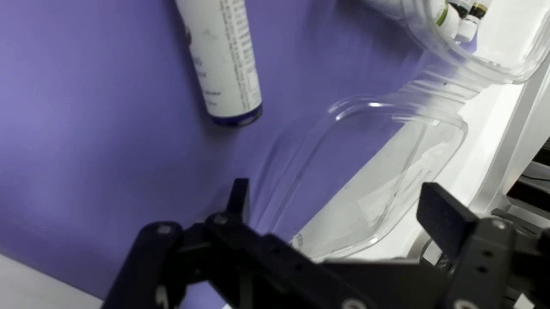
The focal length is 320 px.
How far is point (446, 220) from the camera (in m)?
0.134
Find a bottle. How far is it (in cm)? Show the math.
Pixel: (218, 40)
Endpoints: (194, 66), (253, 54)
Apparent size = √((253 - 194)² + (66 - 54)²) = 60 px
Real size ≈ 2.3 cm
Distance from the camera = focal length × real size / apparent size = 320 × 2.3 / 60 = 12.3 cm
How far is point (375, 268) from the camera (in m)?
0.095
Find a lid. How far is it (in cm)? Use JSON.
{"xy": [383, 142], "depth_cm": 25.6}
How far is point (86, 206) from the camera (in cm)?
13.1
